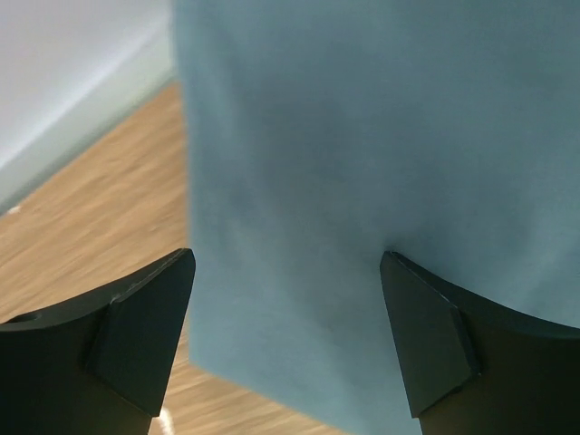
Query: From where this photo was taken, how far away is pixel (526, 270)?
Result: Pixel (526, 270) sits 6 in from the camera.
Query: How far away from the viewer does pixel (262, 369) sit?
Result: In this image, the depth of pixel (262, 369) is roughly 8 in.
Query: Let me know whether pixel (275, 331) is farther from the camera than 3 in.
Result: yes
